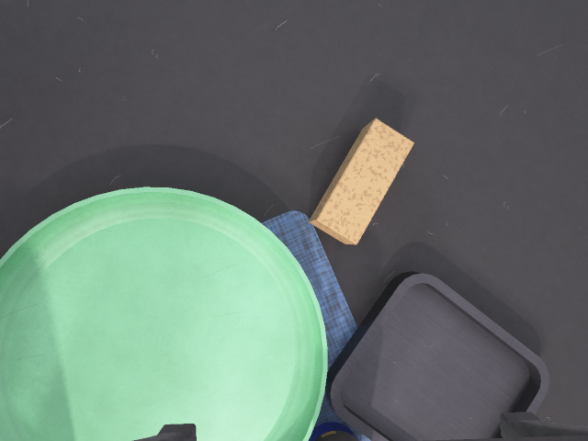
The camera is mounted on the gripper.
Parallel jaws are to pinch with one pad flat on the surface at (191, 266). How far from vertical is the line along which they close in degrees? 0
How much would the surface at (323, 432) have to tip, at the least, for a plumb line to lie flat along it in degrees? 1
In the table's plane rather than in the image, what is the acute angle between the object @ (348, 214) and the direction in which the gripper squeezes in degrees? 57
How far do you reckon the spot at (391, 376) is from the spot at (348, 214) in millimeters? 126
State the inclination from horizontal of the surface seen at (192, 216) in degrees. 28
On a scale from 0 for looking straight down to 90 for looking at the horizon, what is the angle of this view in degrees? 9
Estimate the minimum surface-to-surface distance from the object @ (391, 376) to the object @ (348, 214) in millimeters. 45
